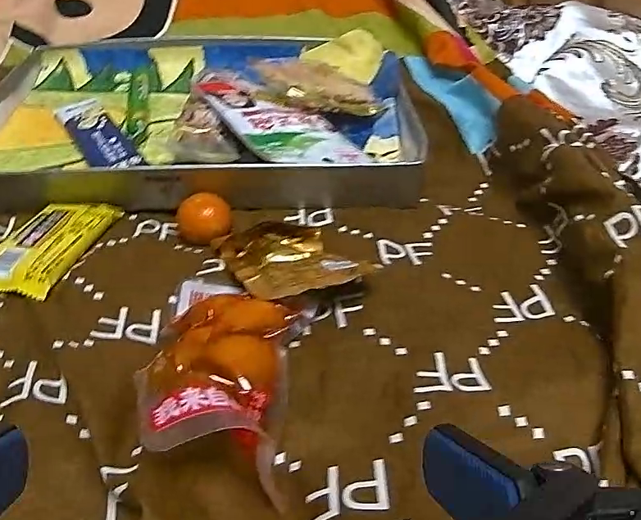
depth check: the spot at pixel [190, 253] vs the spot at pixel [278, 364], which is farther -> the spot at pixel [190, 253]
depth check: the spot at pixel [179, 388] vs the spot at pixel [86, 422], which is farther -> the spot at pixel [86, 422]
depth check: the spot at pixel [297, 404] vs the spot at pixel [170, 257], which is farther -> the spot at pixel [170, 257]
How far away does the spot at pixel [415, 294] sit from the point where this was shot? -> approx. 0.31 m
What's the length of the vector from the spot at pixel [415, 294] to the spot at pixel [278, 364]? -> approx. 0.10 m
